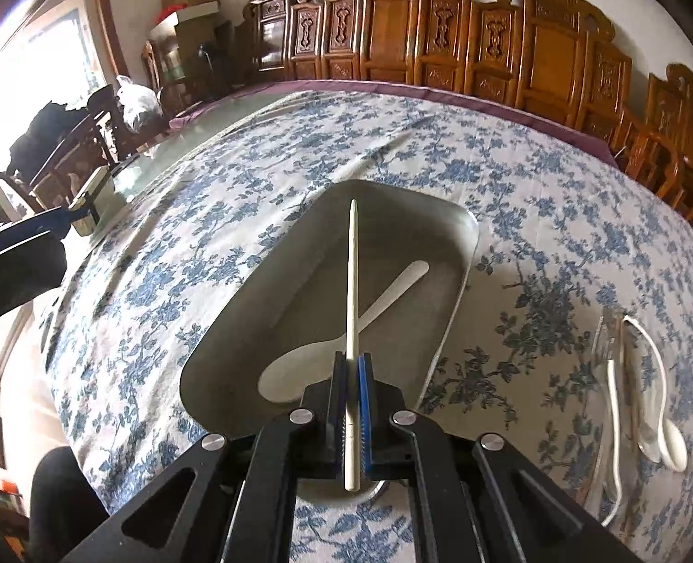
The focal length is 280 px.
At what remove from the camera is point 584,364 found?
0.156 meters

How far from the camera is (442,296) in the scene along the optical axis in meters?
0.206

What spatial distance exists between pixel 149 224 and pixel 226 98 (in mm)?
1282

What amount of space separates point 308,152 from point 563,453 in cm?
44.3

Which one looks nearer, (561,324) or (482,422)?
(482,422)

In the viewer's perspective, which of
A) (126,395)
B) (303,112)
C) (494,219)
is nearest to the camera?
(126,395)

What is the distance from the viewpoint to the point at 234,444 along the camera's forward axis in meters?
0.067

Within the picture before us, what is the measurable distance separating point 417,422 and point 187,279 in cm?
25.6

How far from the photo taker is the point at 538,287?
8.05 inches

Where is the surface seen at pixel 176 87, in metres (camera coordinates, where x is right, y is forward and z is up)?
(-0.970, 1.098, 1.118)

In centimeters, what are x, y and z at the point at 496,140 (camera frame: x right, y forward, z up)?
(24.4, 37.4, 23.4)

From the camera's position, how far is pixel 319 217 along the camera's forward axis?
0.217 meters

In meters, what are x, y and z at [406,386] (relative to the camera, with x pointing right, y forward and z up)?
(0.038, 0.170, -0.067)

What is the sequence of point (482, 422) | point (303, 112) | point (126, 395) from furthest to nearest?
point (303, 112) > point (126, 395) > point (482, 422)

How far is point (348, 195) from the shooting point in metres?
0.225

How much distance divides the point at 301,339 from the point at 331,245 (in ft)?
0.289

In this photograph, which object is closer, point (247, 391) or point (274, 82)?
point (247, 391)

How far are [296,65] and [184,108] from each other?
2.220 feet

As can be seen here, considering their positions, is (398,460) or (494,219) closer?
(398,460)

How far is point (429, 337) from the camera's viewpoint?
0.618 ft

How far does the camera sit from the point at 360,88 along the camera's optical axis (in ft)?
3.098

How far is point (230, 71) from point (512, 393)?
1961 mm

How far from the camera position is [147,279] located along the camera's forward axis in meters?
0.258
